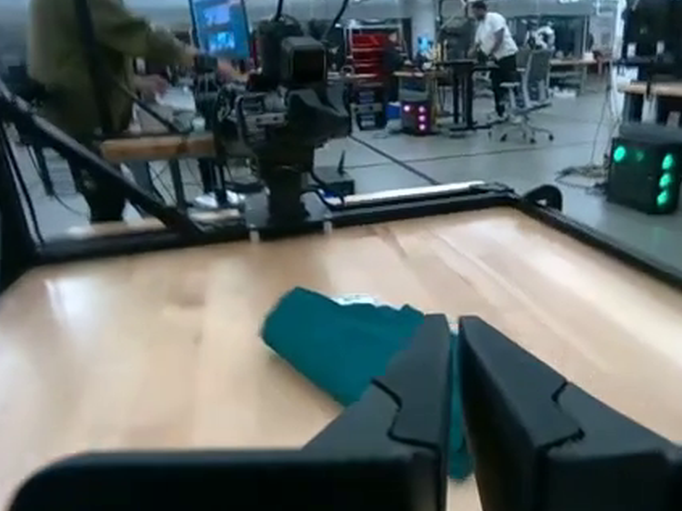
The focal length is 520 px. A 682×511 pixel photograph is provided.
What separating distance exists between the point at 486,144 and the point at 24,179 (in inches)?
197.92

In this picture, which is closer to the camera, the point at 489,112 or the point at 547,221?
the point at 547,221

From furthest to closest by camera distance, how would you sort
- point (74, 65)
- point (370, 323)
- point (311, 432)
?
point (74, 65)
point (370, 323)
point (311, 432)

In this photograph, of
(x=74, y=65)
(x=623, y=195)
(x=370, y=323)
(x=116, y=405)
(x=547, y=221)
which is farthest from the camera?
(x=623, y=195)

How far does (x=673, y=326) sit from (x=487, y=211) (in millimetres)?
411

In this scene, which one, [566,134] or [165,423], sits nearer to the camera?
[165,423]

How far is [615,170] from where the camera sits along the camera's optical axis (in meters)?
3.434

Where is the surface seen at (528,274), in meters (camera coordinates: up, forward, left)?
(-0.023, 0.589, -0.218)

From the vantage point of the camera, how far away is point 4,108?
697 mm

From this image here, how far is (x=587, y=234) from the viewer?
65.1 cm

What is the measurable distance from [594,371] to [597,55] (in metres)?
5.903

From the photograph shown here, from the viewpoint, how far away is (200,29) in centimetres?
339.2

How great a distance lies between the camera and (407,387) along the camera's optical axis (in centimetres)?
7.2

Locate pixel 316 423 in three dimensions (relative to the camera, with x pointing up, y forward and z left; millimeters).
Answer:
(-120, 383, 16)

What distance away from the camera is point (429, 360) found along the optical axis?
8.2cm

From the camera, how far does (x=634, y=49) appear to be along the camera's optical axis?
3709 mm

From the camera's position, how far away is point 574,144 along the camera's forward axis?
16.712ft

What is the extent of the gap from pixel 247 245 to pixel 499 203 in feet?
1.344

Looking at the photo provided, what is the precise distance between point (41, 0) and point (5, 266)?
5.235 ft

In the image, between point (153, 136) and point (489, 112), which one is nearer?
point (153, 136)

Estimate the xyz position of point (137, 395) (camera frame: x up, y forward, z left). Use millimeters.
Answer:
(-113, 446, 161)

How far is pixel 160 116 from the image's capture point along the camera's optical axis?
2.108m

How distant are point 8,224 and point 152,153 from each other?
126.1cm
